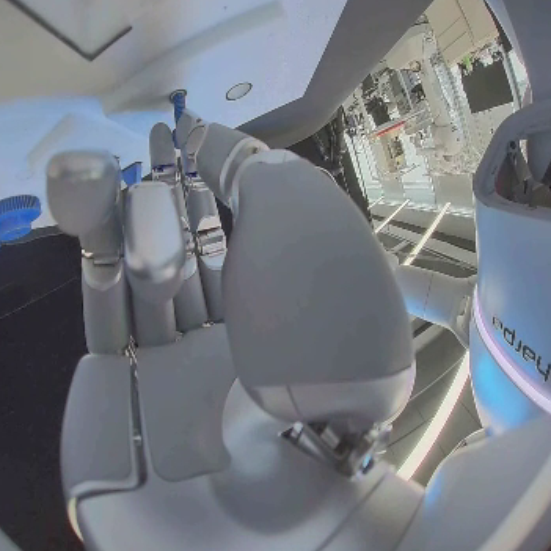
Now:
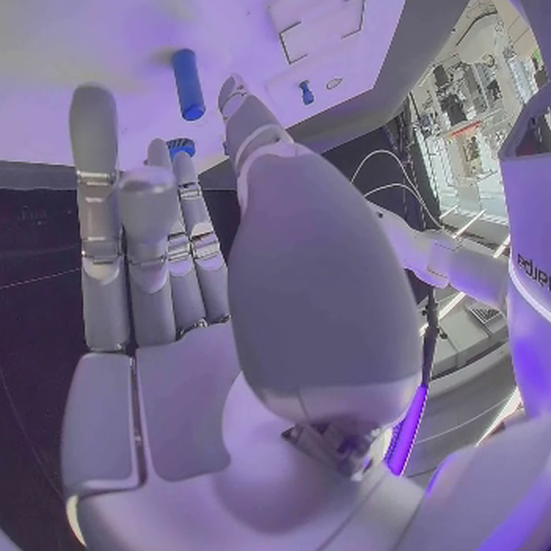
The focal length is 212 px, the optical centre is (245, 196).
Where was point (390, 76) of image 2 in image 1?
[326, 80]
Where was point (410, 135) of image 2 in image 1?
[342, 143]
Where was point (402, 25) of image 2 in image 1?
[358, 1]
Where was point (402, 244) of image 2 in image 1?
hidden
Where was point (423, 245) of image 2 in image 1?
hidden
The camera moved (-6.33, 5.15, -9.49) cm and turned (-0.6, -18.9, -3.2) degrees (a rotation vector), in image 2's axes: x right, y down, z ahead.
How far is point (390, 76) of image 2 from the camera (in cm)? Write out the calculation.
Match in image 1: (326, 80)
Lens distortion: too large to triangulate
Estimated depth ≈ 29.1 cm
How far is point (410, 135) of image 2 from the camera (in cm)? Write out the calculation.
Match in image 1: (342, 143)
Lens distortion: too large to triangulate
Estimated depth ≈ 61.0 cm
